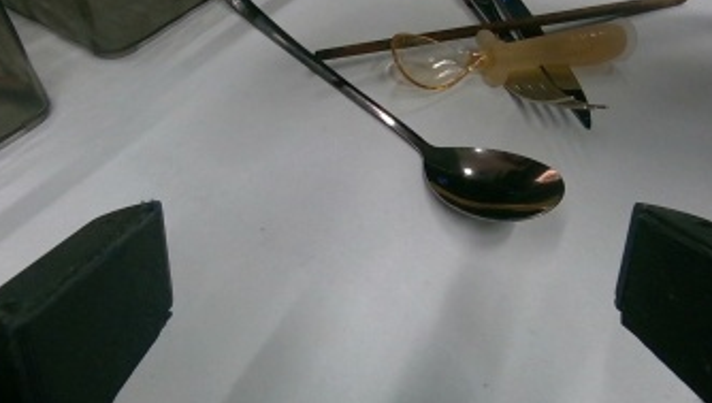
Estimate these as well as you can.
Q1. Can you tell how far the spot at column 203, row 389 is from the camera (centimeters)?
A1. 12.3cm.

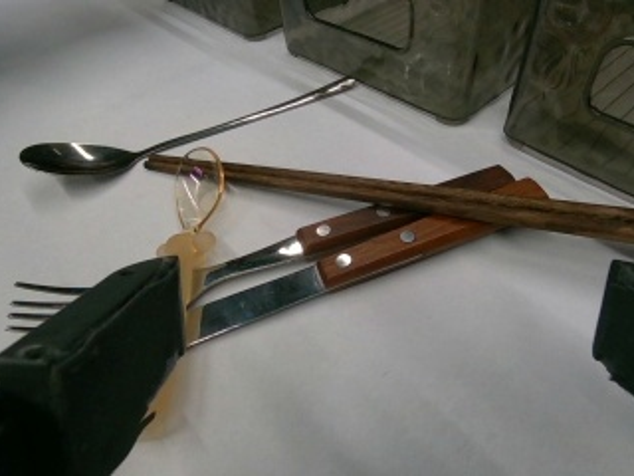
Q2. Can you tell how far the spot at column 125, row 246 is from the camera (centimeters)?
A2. 19.8cm.

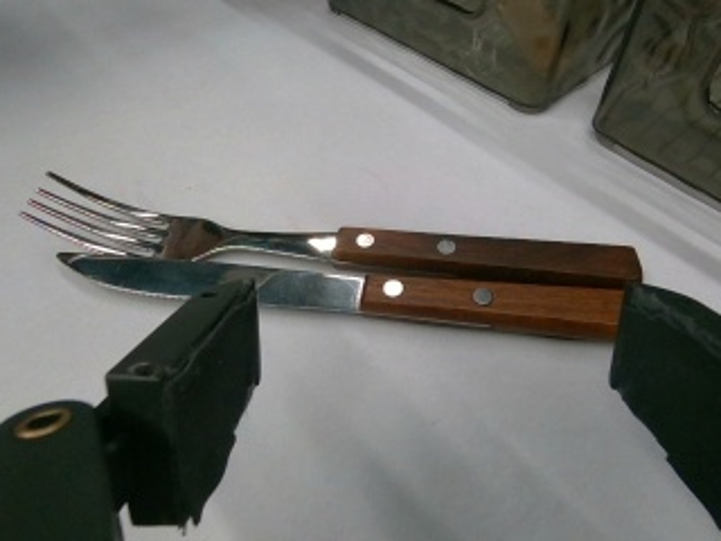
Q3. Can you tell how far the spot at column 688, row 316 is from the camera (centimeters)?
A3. 7.5cm.

